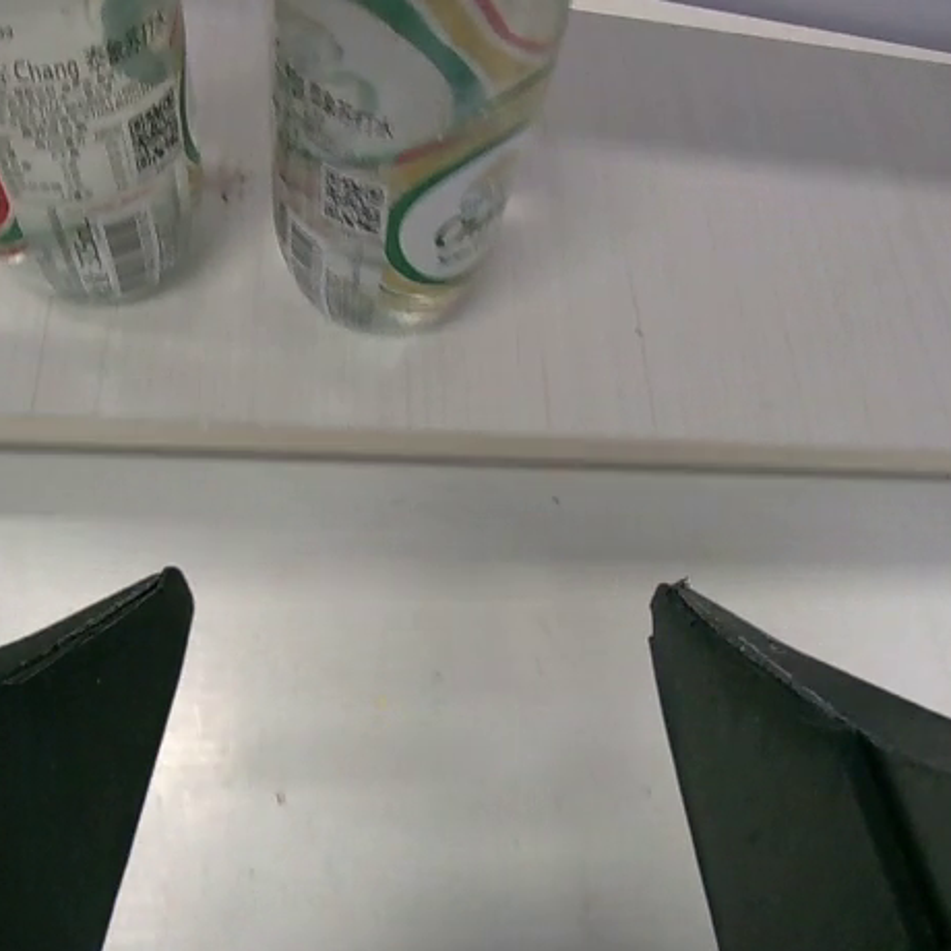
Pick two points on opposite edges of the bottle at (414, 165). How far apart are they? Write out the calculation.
Physical size ≈ 5.9 cm
Endpoints: (275, 165), (513, 165)
Size in the image = 513 - 275 = 238 px
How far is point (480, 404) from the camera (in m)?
0.249
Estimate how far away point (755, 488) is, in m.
0.333
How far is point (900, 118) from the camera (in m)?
0.340
